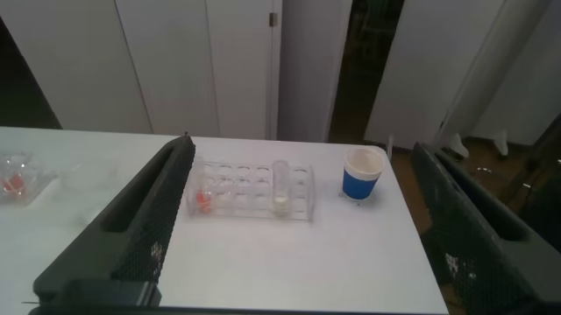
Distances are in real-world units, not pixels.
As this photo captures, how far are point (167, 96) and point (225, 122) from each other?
32.7 centimetres

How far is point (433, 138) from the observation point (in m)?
1.660

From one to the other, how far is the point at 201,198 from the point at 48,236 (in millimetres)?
274

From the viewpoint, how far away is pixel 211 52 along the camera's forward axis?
4.221ft

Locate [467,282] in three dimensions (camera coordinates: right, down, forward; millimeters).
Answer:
(56, 36, 84)

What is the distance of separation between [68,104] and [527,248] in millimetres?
1696

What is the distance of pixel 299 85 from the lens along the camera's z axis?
132.8cm

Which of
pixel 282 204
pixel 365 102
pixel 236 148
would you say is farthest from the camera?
pixel 365 102

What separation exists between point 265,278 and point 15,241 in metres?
0.438

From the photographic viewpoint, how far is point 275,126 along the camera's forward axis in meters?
1.293

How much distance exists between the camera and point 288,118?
4.871 ft

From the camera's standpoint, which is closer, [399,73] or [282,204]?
[282,204]

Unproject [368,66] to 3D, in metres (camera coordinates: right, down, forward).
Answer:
(0.888, -0.921, 2.790)

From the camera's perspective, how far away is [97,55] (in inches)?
50.51

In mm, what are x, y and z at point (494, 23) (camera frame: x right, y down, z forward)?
(940, -597, 1222)

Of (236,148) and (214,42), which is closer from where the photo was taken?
(236,148)

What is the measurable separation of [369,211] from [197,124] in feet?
4.031

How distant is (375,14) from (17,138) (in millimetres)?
2651

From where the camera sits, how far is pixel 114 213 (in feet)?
0.261

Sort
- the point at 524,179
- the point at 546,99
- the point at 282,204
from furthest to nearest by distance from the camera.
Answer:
the point at 546,99, the point at 524,179, the point at 282,204

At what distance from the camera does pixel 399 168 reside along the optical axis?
168.8cm

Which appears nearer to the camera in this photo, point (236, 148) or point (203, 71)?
point (236, 148)

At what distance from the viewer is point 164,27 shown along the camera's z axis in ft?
4.078
